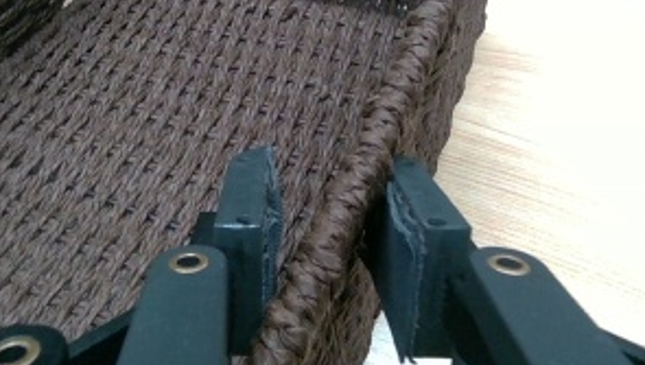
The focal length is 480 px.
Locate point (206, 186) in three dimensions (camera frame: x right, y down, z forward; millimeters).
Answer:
(-52, 2, 209)

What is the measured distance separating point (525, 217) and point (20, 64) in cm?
28.2

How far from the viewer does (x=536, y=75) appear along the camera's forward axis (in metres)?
0.267

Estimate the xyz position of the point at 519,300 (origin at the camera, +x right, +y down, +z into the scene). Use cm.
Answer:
(2.5, 1.5, 6.5)

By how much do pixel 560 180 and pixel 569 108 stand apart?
1.89 inches

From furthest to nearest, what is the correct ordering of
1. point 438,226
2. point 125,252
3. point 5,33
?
1. point 5,33
2. point 125,252
3. point 438,226

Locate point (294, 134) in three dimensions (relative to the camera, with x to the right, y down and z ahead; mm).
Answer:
(-14, -23, 223)

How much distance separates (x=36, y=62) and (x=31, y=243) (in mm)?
123

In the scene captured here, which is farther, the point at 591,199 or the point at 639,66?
the point at 639,66

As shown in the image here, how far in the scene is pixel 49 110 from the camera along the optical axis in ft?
0.792

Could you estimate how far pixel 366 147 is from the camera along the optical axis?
0.298 ft

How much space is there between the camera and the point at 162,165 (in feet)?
0.716

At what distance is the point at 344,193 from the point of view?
85 millimetres

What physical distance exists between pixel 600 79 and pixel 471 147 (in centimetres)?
8.8

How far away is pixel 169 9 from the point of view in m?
0.280

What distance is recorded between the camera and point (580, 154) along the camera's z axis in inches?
9.30

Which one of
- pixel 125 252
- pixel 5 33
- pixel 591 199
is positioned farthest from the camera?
pixel 5 33

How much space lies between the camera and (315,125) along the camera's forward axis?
22.4cm

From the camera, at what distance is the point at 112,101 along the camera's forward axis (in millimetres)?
242

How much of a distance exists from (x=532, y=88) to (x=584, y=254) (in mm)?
97

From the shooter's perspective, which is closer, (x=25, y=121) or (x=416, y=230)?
(x=416, y=230)

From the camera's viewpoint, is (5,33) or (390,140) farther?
(5,33)

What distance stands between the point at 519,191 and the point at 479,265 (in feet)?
0.551
